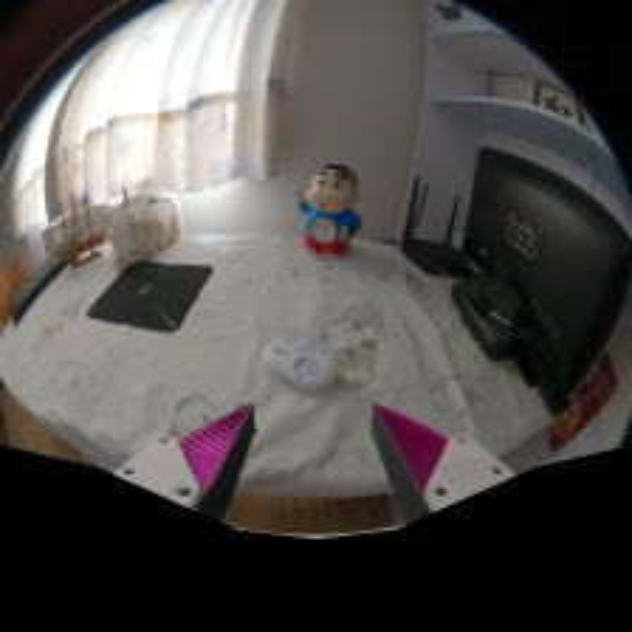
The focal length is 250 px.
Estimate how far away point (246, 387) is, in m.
0.300
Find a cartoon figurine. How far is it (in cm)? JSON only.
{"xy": [334, 213], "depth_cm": 51.1}
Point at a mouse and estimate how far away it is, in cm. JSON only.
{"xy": [294, 359], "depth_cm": 31.9}
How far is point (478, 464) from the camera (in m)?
0.070
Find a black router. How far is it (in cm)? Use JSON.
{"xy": [438, 258], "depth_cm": 61.0}
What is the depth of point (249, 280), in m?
0.478
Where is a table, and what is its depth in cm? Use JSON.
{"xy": [170, 382], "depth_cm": 28.3}
